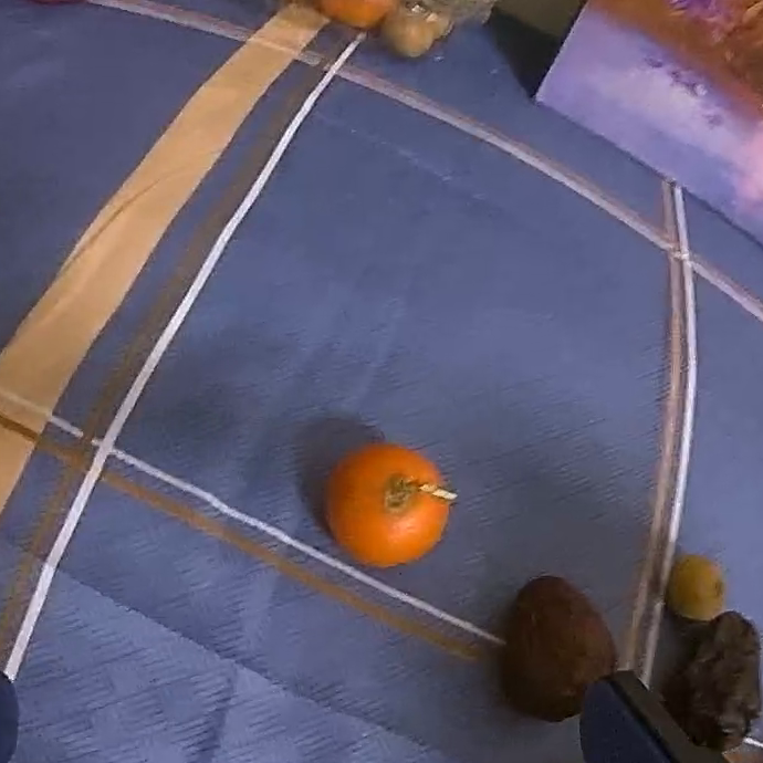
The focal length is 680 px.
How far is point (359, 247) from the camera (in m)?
0.244
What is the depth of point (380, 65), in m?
0.296
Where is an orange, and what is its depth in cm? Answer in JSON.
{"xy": [389, 498], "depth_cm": 18.4}
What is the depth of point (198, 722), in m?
0.175
